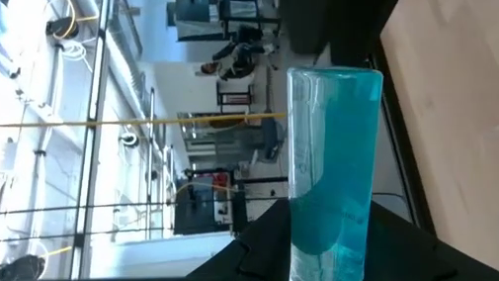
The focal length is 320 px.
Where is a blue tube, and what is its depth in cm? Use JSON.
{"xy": [334, 94], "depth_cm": 8.3}
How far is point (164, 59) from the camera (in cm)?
454.1
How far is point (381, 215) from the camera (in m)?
0.093
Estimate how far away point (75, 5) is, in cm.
391.9
